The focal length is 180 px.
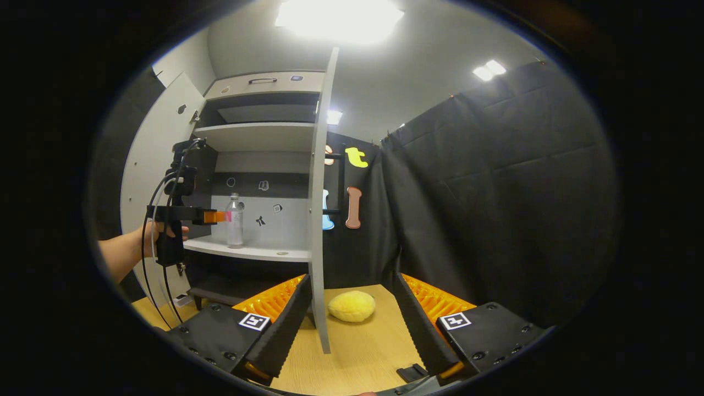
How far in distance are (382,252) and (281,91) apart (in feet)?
4.02

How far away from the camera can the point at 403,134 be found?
1.22m

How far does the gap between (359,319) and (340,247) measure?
23.26 inches

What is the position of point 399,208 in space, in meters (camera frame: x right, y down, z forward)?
(0.331, 0.055, 1.223)

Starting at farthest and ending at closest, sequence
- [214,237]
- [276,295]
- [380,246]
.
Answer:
[380,246], [214,237], [276,295]

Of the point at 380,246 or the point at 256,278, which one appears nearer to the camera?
the point at 256,278

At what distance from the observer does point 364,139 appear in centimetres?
158.1

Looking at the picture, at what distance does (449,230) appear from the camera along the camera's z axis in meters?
0.88

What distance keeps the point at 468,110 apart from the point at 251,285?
56.29 inches

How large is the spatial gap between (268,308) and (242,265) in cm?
71.6

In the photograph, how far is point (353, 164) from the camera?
1.28m

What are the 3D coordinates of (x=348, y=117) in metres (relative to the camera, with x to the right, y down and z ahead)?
(-0.033, -0.901, 1.496)

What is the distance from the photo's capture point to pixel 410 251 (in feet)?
3.55

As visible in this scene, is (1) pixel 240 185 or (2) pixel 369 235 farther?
(2) pixel 369 235

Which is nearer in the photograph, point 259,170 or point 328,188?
point 259,170

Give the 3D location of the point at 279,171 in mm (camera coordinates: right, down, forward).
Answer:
(-318, -149, 715)

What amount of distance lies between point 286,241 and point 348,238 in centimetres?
48.1

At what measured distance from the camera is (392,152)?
137.3 cm

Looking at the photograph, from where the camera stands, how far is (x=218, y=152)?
0.61 m

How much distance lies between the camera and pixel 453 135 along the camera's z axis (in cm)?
80.7

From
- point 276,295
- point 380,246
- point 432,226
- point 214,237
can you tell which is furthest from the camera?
point 380,246

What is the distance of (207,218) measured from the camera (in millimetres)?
296

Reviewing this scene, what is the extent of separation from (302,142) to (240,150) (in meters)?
0.32
